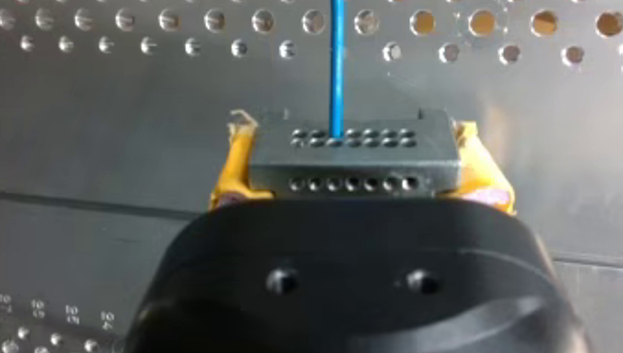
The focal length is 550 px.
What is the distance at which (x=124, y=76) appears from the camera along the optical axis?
23.3 cm

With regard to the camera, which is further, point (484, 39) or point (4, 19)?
point (4, 19)

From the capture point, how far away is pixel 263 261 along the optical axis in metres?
0.08

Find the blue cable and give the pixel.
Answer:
(337, 41)

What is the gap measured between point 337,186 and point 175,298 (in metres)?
0.05

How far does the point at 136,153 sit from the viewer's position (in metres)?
0.24

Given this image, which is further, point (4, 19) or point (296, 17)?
point (4, 19)

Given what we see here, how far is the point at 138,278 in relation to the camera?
0.25m

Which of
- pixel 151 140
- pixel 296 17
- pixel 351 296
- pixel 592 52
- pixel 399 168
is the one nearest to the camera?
pixel 351 296

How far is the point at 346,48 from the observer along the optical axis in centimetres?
20.2

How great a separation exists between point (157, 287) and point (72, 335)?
22.1cm

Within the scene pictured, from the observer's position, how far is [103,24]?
231 millimetres

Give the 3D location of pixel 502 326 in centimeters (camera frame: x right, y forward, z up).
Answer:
(2.4, 6.8, -1.9)

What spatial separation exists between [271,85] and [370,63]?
40 mm

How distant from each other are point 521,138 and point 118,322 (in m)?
0.20

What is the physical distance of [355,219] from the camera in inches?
3.30

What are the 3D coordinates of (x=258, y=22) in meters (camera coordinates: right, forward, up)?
(-0.020, 0.211, 0.058)

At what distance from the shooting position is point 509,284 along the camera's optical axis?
72 millimetres

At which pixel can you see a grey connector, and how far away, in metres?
(355,155), 0.114 metres
